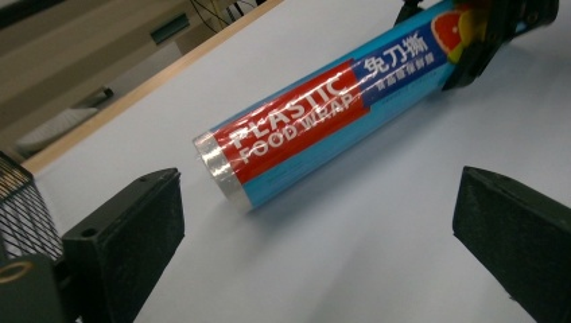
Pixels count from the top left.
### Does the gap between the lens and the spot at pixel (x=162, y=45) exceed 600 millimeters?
Yes

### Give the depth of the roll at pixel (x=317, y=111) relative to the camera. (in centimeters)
Approximately 19.0 centimeters

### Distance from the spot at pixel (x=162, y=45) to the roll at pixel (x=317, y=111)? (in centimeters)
Approximately 132.1 centimeters

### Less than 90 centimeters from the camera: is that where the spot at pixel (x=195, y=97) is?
Yes

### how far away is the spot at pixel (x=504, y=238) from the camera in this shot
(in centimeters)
Approximately 7.4 centimeters

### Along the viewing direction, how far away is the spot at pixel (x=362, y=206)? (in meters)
Approximately 0.198 meters

